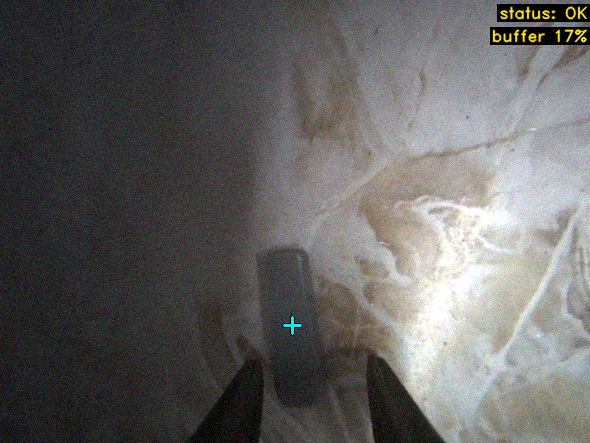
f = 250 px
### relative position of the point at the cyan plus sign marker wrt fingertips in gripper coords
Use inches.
left: 0.4 inches, up: 0.7 inches and forward: 0.1 inches

